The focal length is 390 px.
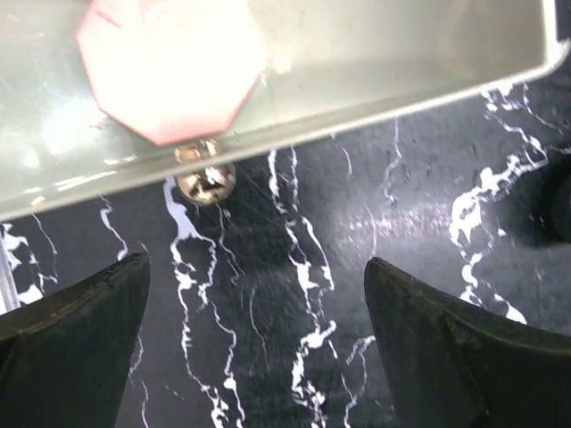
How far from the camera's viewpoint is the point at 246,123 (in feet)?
0.626

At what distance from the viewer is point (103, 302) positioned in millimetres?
104

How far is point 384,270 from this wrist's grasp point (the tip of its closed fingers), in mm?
48

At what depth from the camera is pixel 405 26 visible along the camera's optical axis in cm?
18.7

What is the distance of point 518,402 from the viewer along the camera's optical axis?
6.3cm

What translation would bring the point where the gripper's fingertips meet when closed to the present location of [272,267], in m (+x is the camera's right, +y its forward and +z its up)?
(0.004, 0.061, -0.010)

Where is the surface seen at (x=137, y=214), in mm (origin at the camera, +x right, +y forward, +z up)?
(-78, 198, 0)

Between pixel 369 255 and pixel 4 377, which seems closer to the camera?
pixel 4 377

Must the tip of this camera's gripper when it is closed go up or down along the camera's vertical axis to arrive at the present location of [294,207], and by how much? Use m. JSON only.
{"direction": "up", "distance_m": 0.023}

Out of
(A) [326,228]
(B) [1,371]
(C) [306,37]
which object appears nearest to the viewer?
(B) [1,371]

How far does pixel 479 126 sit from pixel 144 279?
0.579ft

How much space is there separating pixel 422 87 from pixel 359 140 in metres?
0.039

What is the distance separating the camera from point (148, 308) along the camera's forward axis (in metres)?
0.210

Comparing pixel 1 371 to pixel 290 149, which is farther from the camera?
pixel 290 149

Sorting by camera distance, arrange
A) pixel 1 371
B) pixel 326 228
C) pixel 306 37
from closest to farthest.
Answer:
pixel 1 371 < pixel 306 37 < pixel 326 228

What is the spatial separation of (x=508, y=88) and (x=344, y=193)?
96mm

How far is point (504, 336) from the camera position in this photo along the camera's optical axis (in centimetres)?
7.5

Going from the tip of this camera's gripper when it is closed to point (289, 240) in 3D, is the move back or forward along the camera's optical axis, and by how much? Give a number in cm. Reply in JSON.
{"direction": "forward", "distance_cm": 5.8}

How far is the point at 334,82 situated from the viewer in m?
0.190

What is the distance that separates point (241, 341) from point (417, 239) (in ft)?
0.372

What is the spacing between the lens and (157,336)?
0.214 m

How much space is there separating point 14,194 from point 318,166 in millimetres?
158

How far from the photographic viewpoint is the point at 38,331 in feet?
0.241

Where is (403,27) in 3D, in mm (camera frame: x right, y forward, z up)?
(56, 187, 89)

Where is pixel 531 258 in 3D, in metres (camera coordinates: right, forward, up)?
(0.135, 0.219, -0.024)

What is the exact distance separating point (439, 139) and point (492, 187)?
39 millimetres

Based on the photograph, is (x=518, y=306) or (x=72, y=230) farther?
(x=518, y=306)
